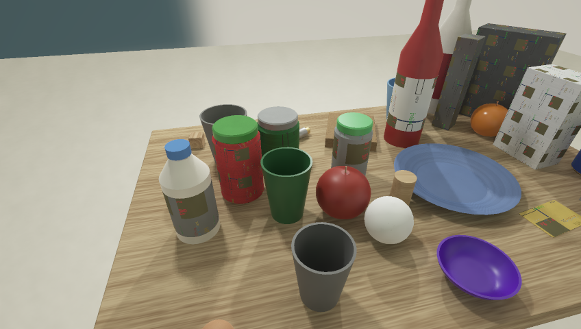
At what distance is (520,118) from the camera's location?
0.585m

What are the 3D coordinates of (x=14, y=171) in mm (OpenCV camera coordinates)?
(-1815, 47, 1980)

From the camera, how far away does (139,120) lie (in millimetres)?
2564

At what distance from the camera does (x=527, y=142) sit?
1.906 feet

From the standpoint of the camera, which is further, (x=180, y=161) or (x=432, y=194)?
(x=432, y=194)

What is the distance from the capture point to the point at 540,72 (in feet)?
1.761

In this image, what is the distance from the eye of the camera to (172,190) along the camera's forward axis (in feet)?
1.233

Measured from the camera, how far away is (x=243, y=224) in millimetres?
466

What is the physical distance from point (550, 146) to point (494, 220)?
21.1 cm

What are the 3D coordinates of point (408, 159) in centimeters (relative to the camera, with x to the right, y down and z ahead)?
(22.8, -1.0, 58.4)

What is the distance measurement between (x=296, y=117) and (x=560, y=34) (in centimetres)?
56.2

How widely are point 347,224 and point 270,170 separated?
14.5 cm

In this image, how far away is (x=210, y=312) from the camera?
0.353m

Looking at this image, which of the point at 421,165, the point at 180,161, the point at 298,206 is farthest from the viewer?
the point at 421,165

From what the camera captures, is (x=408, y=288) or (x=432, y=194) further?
(x=432, y=194)

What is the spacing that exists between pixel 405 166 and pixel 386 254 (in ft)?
0.690

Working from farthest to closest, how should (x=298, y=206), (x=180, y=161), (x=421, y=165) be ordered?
1. (x=421, y=165)
2. (x=298, y=206)
3. (x=180, y=161)

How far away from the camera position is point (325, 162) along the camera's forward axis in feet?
1.968

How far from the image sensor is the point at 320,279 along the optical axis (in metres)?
0.301

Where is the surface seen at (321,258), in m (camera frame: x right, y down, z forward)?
(0.039, 0.116, 0.372)

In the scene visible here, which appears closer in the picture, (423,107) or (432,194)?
(432,194)

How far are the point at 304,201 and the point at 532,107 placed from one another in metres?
0.471

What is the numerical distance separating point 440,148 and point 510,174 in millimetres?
126
